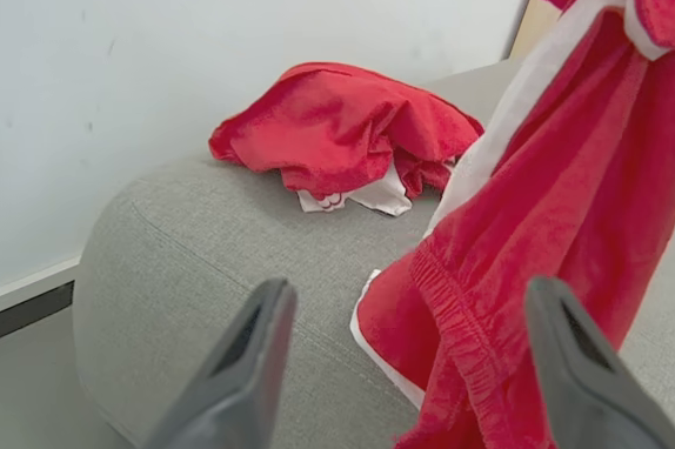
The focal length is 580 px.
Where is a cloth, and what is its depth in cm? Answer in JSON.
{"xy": [362, 138], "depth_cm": 44.1}
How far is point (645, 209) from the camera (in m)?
0.236
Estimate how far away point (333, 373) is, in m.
0.400
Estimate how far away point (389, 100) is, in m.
0.432
